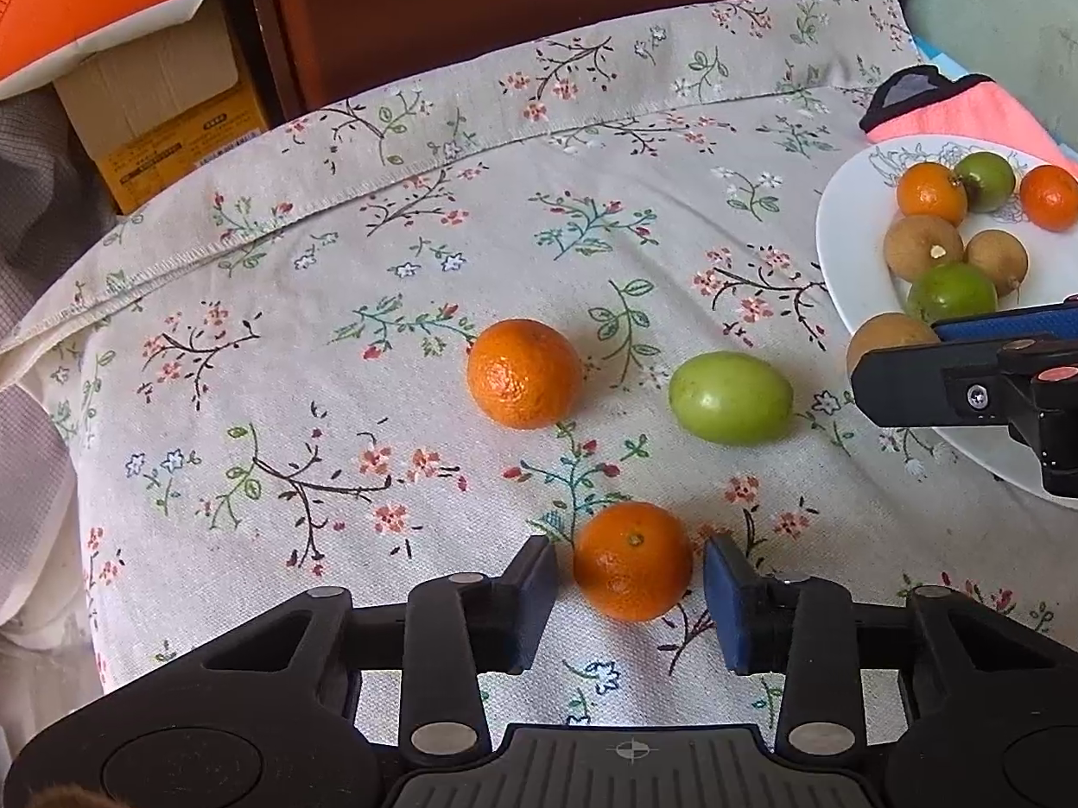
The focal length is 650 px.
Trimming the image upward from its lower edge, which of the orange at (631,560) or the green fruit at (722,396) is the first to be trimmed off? The orange.
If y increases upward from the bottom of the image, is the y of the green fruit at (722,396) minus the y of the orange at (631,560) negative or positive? Positive.
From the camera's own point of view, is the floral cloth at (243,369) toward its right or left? Left.
